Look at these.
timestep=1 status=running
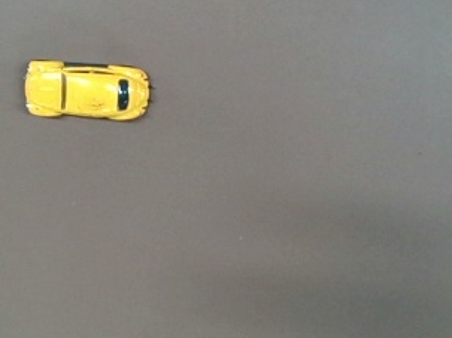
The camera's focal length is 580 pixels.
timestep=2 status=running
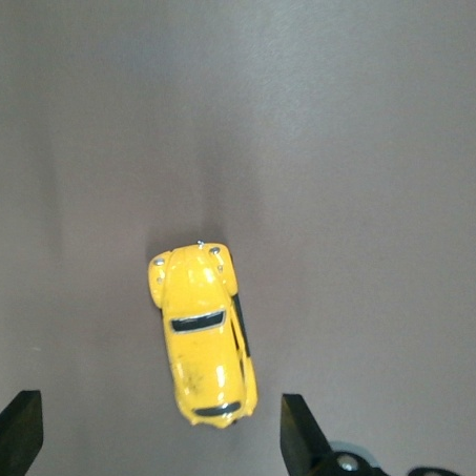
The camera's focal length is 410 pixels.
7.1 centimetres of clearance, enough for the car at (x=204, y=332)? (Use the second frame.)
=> yep
